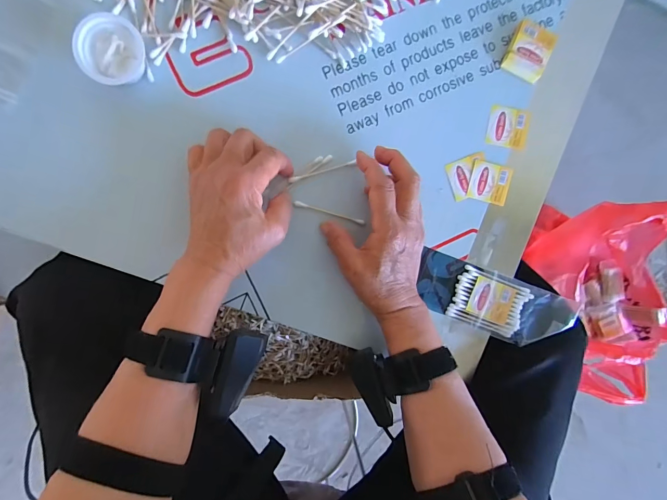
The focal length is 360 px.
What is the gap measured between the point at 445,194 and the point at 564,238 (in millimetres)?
456

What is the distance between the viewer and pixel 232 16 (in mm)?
319

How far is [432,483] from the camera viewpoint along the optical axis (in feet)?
0.910

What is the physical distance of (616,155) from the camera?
3.174 ft

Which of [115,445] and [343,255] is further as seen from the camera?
[343,255]

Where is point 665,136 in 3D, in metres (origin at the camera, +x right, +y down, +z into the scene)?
(0.852, -0.291, 0.932)

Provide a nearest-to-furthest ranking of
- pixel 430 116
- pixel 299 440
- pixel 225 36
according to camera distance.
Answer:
pixel 225 36 < pixel 430 116 < pixel 299 440

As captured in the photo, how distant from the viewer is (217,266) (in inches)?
11.21

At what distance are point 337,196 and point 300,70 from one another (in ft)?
0.411

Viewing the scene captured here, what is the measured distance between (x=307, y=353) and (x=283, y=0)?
59.8 cm

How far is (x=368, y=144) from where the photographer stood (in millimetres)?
356

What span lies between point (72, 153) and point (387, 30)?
314 mm

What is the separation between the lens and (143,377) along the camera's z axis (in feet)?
0.829

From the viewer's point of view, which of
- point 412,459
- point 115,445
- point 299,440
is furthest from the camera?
point 299,440

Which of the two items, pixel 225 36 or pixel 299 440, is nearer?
pixel 225 36

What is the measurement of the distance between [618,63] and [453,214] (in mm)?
955

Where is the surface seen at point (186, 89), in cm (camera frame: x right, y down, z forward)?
(-13.7, -14.9, 33.4)

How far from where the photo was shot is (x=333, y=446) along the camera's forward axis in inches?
32.99

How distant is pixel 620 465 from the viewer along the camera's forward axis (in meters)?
0.971

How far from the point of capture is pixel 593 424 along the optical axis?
0.924 m

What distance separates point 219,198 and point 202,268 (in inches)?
2.28

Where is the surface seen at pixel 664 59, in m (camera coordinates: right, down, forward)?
(0.828, -0.476, 0.914)

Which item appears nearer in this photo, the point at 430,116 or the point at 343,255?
the point at 343,255
